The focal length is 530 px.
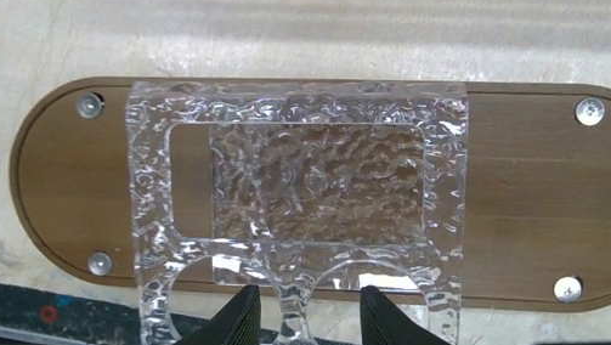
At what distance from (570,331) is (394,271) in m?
0.156

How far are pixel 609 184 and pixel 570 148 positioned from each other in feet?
0.074

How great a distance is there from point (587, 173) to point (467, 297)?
7.5 centimetres

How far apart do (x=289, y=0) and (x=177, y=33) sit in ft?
0.193

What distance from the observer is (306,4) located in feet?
0.836

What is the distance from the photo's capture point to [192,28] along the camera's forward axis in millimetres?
264

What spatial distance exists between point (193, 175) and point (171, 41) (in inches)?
5.11

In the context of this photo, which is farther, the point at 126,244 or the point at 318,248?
the point at 126,244

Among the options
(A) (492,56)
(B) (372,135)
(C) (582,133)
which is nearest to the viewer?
(B) (372,135)

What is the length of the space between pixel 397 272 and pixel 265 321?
0.045 m

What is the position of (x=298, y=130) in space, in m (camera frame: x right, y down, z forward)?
(-0.002, -0.012, 0.153)

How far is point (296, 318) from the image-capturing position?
16.5cm

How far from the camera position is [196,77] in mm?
257

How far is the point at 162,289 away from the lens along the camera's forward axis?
17.0cm

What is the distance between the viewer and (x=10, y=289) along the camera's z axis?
302mm

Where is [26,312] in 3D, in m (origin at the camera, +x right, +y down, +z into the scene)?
(-0.160, 0.080, 0.304)

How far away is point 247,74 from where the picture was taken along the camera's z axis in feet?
0.864

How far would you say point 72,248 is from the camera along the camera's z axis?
0.851 feet

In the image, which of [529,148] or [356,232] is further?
[529,148]

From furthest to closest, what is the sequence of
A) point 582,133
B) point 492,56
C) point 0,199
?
point 0,199 > point 492,56 > point 582,133

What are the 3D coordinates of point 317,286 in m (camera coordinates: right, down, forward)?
(0.004, 0.035, 0.162)

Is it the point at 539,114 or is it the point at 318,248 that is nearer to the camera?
the point at 318,248

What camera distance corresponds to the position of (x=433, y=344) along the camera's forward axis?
0.095 metres
